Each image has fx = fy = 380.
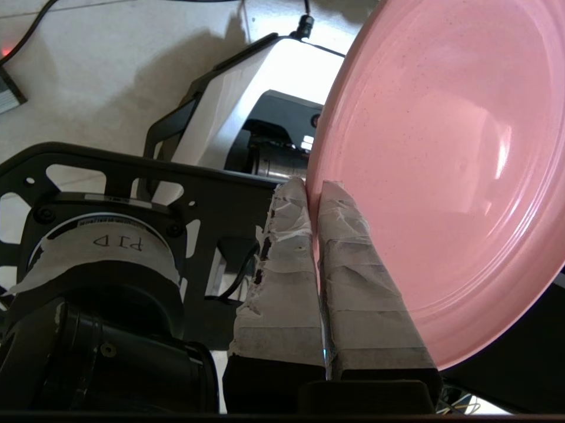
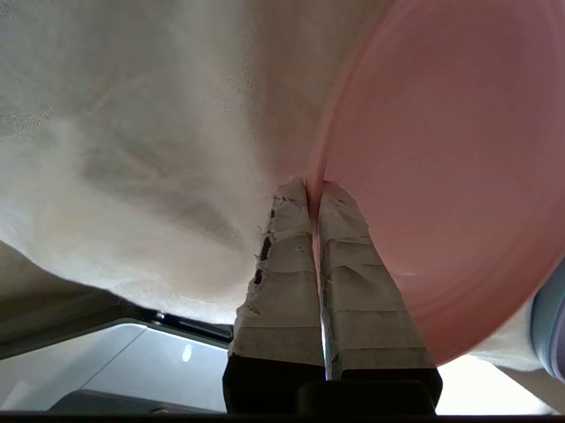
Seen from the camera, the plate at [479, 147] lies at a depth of 7.9 inches.
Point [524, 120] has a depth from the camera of 8.1 inches.
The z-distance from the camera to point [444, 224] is 8.2 inches.
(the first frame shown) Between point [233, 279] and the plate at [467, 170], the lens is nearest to the plate at [467, 170].
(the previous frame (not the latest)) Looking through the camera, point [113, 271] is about 7.3 inches away.
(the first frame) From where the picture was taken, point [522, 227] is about 8.7 inches away.
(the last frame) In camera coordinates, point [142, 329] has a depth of 16.3 inches.
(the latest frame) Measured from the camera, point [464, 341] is 8.3 inches away.
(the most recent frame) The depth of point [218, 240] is 7.1 inches.
